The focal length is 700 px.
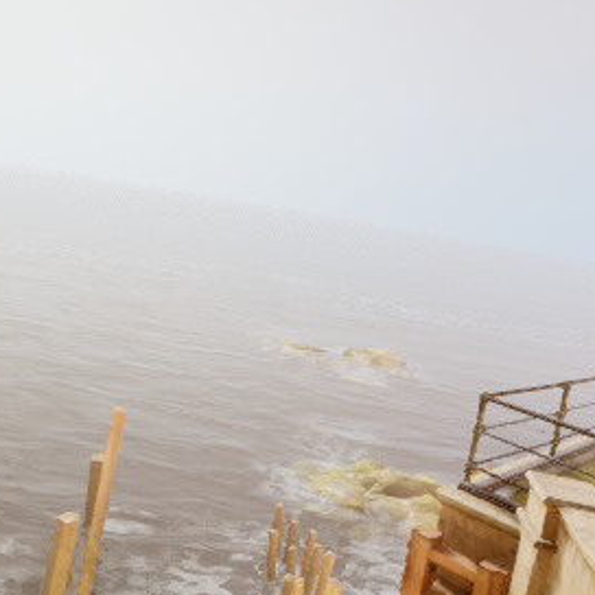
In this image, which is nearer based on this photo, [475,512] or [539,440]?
[475,512]

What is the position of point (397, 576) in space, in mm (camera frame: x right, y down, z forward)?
(3181, 9227, 23688)

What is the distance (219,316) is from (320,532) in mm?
42482

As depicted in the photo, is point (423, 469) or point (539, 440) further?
point (539, 440)

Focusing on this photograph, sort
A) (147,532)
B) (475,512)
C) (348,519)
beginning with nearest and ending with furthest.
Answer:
1. (475,512)
2. (147,532)
3. (348,519)

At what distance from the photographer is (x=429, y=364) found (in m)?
61.2

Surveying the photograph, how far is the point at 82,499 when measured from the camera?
2447cm

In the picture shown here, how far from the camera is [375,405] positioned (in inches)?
1747

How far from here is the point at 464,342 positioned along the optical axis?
7704 centimetres

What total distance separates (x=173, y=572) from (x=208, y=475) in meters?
7.62

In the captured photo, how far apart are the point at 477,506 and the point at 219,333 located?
51.6m

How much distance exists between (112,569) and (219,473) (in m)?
8.88

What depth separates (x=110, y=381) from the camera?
3887 cm

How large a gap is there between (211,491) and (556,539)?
23.0m

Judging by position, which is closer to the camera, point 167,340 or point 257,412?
point 257,412

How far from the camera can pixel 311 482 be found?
2796 cm

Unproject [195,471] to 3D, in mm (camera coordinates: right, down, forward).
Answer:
(-4305, 7217, 28900)

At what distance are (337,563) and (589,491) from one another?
63.1ft

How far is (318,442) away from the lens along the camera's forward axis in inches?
1392

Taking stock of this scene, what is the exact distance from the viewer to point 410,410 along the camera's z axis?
44.9 metres

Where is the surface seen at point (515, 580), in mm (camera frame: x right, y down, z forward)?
(1819, 2410, 6168)

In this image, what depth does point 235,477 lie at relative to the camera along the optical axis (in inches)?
1143

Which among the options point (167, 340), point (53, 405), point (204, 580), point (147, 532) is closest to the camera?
point (204, 580)
